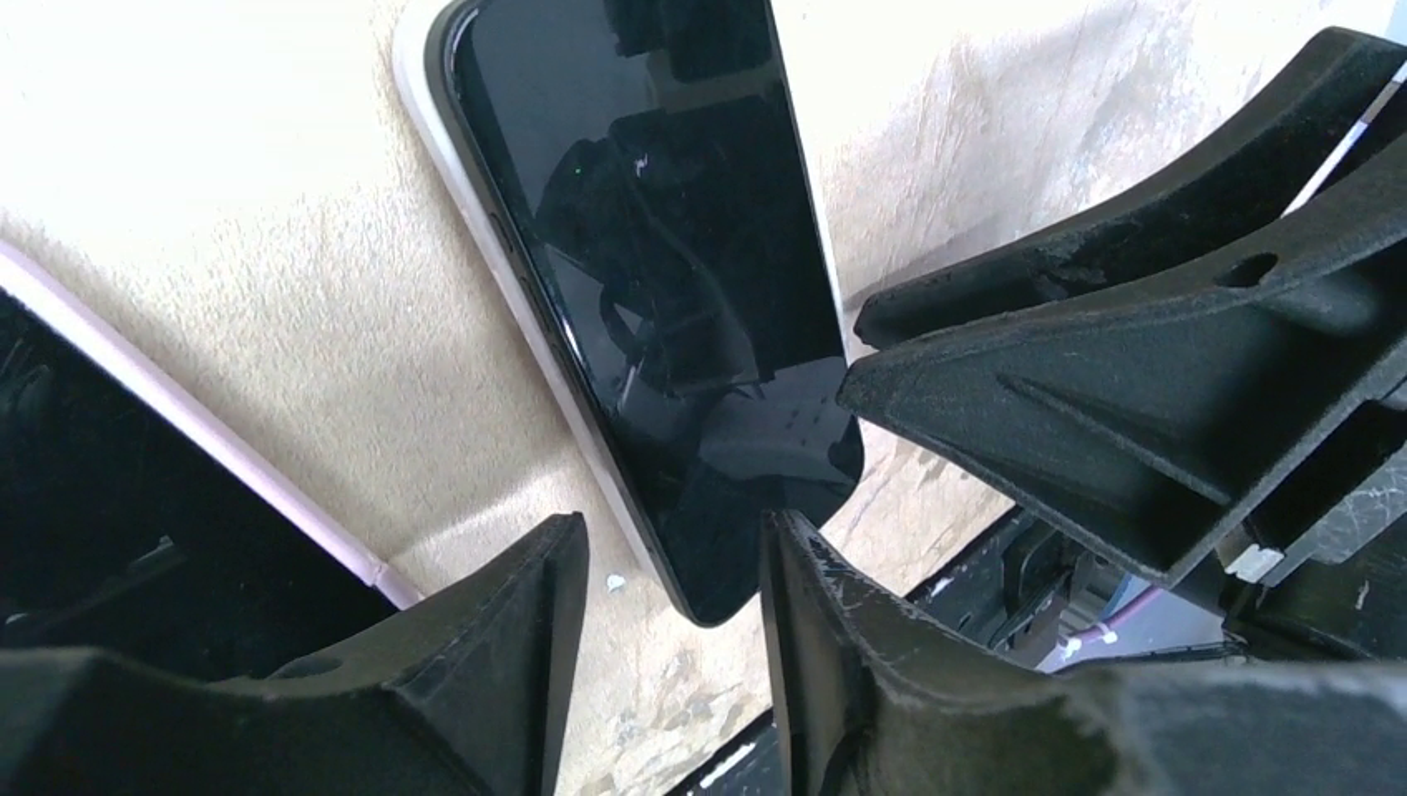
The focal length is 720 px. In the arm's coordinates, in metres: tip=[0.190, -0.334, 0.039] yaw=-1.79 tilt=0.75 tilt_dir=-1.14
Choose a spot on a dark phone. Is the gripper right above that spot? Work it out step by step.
Dark phone: at (613, 106)
Spot straight below the gripper: (638, 495)
Gap right in the picture ≈ -0.003 m
Gap up in the picture ≈ 0.080 m
Picture right, in the arm's axes = (cos(yaw), sin(yaw)) = (cos(-1.79), sin(-1.79)) = (-0.217, -0.976)
Picture up, in the arm's axes = (-sin(yaw), cos(yaw)) = (0.976, -0.217)
Move = gap right * picture right + gap up * picture up = -0.003 * (-0.217, -0.976) + 0.080 * (0.976, -0.217) = (0.079, -0.014) m
Goal = tip + move = (0.190, -0.334) + (0.079, -0.014) = (0.269, -0.348) m
Distance to move = sqrt(0.079^2 + (-0.014)^2) = 0.080 m
Lined up (within 0.02 m)? 0.080 >= 0.02, so no
